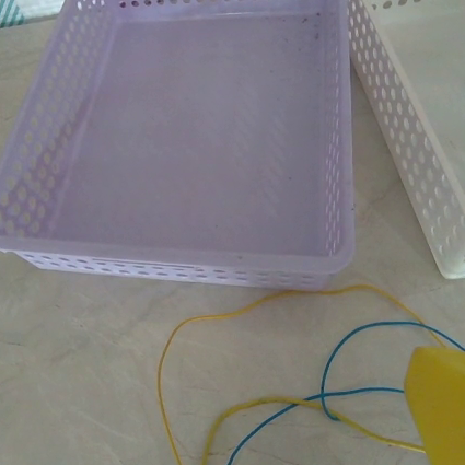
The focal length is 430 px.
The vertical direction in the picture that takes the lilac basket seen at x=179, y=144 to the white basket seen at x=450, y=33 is up.
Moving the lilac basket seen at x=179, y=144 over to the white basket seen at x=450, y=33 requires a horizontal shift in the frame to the right.
